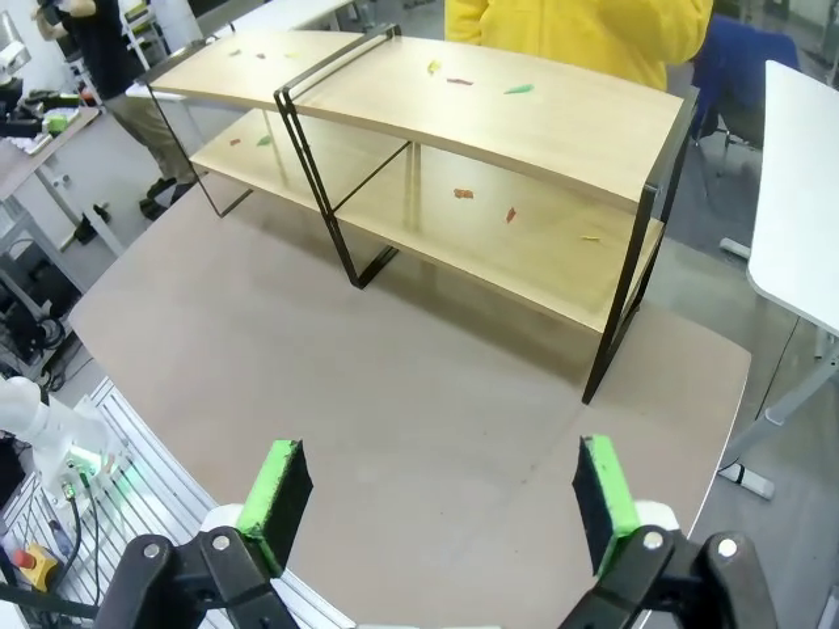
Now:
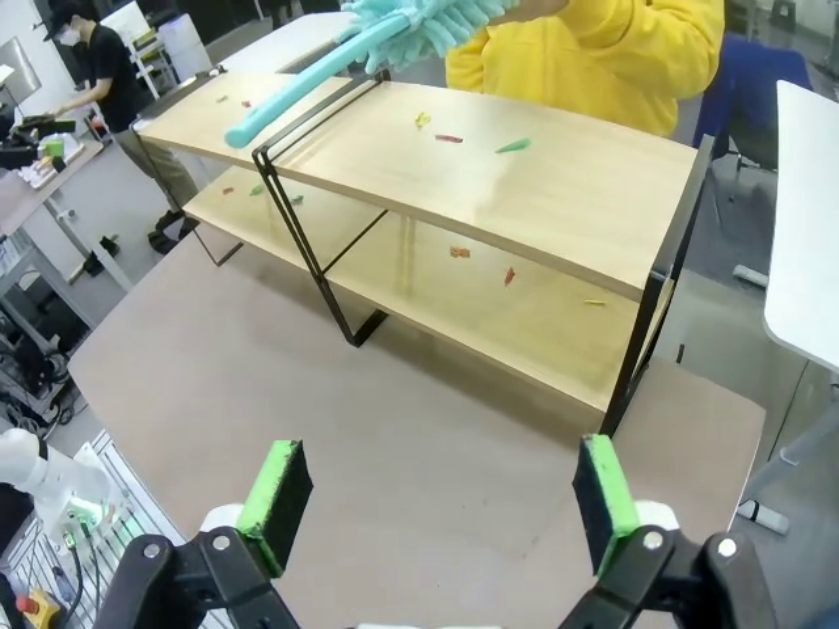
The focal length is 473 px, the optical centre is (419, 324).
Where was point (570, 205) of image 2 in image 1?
[571, 136]
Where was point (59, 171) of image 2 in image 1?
[54, 136]
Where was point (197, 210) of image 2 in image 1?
[205, 160]
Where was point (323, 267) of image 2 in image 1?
[333, 206]
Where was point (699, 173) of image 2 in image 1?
[685, 117]
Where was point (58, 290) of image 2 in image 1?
[51, 256]
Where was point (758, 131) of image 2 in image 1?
[746, 111]
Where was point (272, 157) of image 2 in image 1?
[292, 97]
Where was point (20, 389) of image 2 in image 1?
[11, 356]
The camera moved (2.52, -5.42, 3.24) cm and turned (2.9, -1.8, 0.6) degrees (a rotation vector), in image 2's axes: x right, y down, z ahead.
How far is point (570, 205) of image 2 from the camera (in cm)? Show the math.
Match in image 1: (571, 136)
Lens distortion: too large to triangulate
Depth ~ 34.9 cm
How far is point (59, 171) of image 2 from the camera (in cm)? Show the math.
Match in image 1: (54, 136)
Lens distortion: too large to triangulate
Depth ~ 158.2 cm
